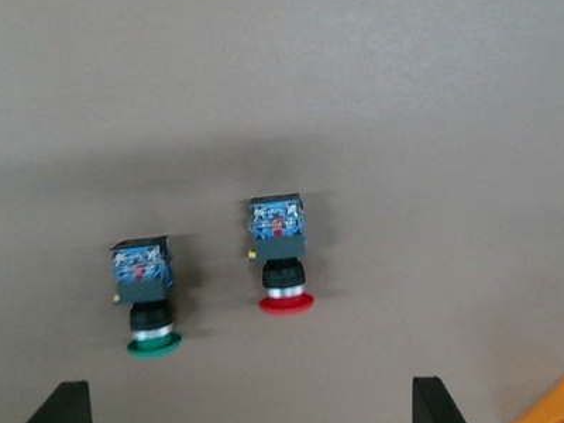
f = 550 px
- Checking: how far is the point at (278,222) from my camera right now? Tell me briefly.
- The point at (278,222) sits about 36.3 centimeters away.
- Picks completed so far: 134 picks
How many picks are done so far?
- 134 picks have been completed so far.
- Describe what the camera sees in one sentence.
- Two push-button switches, one with a green cap and one with a red cap, lie on a plain grey surface, with dark gripper tips and a bit of orange at the bottom edge.
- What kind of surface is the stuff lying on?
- It's a plain, smooth greyish surface.
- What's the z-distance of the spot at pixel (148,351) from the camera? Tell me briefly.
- Estimated at 37.7 centimeters.
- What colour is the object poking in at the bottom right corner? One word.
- Orange
